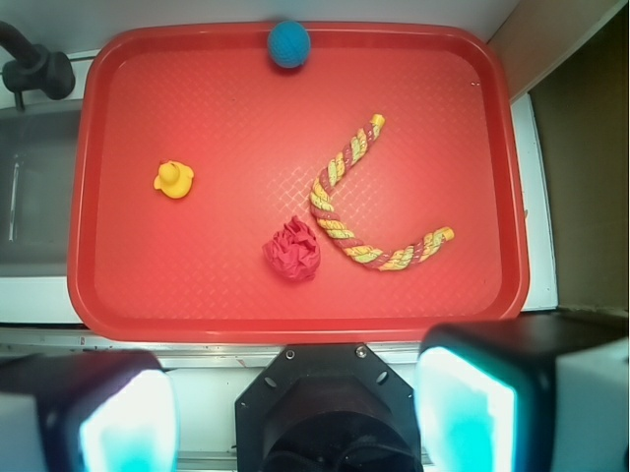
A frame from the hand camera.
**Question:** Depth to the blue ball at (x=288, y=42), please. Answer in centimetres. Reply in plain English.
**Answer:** From the viewpoint of this photo, the blue ball at (x=288, y=42) is 30.2 cm away.

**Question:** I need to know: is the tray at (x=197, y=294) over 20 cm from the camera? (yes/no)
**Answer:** yes

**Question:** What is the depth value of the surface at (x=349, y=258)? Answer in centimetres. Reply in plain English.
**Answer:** The camera sees the surface at (x=349, y=258) at a depth of 30.0 cm.

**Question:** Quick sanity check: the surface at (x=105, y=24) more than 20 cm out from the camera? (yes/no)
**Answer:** yes

